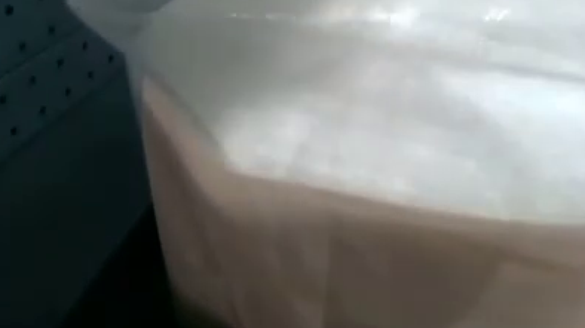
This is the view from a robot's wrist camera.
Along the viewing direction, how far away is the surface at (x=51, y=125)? 14.3 in.
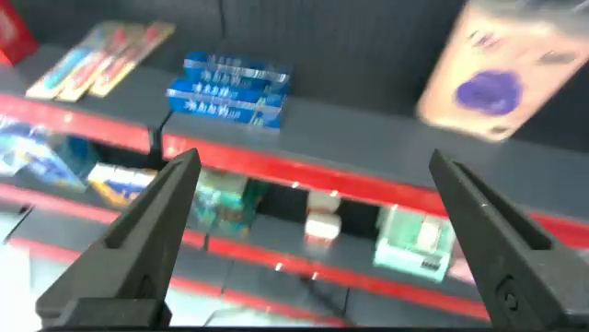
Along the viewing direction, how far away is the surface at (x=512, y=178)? 18.1 in.
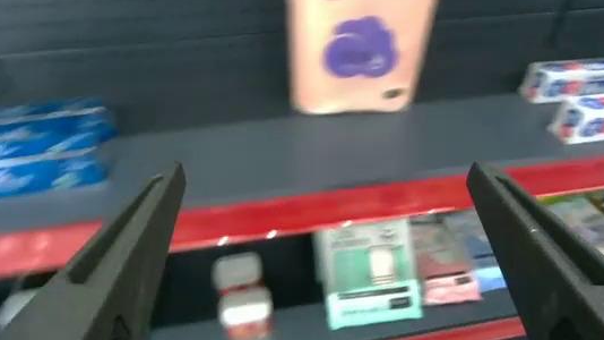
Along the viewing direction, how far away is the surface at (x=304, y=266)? 30.6 in.
